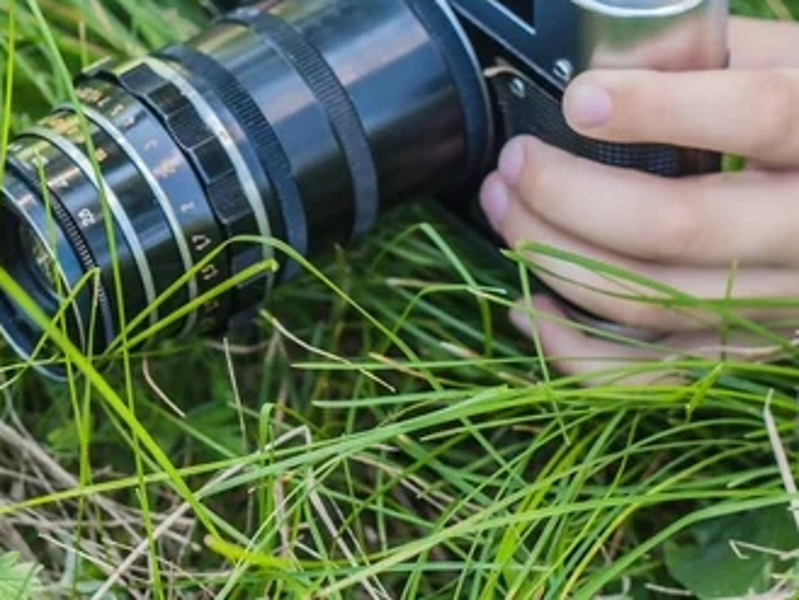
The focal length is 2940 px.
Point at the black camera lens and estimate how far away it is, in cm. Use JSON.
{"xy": [227, 159], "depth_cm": 50.6}
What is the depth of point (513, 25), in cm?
51.2
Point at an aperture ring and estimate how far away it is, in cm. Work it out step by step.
Position in the image: (205, 173)
Edge pixels: (154, 59), (224, 317)
Apparent size = sqrt((224 - 154)**2 + (317 - 59)**2) = 267 px
True size ~ 4.6 cm
Distance = focal length * true size / apparent size = 2940 * 4.6 / 267 = 50.7 cm
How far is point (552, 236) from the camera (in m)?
0.52
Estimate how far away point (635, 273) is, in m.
0.52
